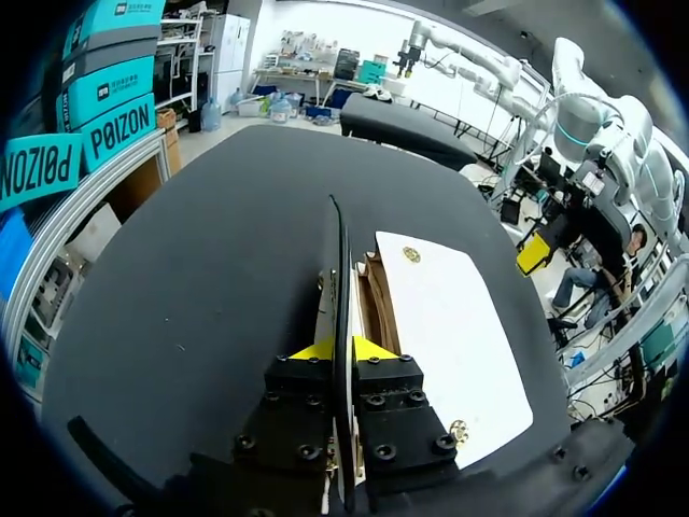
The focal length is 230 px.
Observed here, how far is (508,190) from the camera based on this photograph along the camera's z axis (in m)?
1.641

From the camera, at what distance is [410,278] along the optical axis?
177mm

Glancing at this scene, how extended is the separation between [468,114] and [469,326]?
16.069ft

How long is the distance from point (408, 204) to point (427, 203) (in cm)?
5.4

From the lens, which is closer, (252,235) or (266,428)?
(266,428)

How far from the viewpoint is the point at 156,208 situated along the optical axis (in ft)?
0.855

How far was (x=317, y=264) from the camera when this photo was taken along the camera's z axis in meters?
0.258

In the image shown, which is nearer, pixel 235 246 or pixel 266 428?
pixel 266 428

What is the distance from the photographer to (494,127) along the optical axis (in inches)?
129.98

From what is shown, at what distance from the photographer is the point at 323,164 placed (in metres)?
0.447

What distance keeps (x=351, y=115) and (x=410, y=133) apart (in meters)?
0.281

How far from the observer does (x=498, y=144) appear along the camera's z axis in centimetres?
351.6

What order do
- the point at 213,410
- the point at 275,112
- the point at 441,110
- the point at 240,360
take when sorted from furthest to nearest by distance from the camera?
the point at 441,110, the point at 275,112, the point at 240,360, the point at 213,410

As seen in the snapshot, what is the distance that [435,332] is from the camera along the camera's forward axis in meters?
0.146

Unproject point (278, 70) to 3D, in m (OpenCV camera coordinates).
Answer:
(-1.240, -3.526, 3.106)

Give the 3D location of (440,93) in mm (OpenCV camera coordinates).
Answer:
(1825, -3083, 3186)

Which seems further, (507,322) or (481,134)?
(481,134)

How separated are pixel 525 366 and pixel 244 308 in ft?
1.172

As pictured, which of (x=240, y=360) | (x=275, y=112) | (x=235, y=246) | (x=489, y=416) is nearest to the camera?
(x=489, y=416)

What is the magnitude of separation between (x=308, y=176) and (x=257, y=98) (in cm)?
397.9

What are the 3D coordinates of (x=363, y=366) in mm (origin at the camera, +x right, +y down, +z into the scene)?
(8, 44, 84)

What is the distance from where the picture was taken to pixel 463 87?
2.989m

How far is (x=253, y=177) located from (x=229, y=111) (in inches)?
167.29
